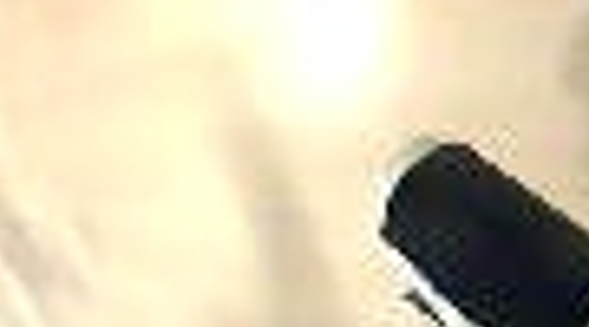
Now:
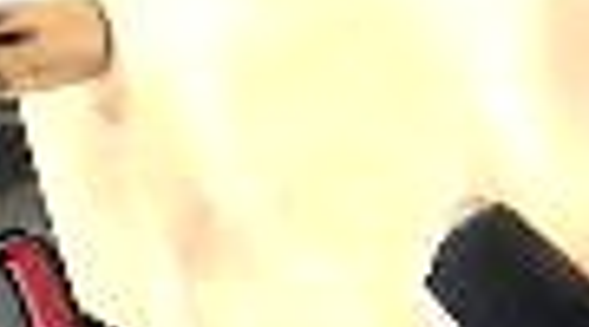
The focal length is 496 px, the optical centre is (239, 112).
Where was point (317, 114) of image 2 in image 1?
[70, 136]
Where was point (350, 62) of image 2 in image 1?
[79, 78]
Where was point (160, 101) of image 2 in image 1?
out of view
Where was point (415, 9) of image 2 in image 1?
[121, 13]
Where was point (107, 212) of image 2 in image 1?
out of view
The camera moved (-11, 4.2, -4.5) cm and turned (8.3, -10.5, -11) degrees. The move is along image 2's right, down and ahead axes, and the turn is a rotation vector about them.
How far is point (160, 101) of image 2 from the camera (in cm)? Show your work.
Match in image 1: out of view, so can't triangulate
Depth ≈ 49.3 cm
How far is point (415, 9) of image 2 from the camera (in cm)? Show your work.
Match in image 1: (121, 13)
Lens distortion: too large to triangulate
Depth ≈ 27.9 cm
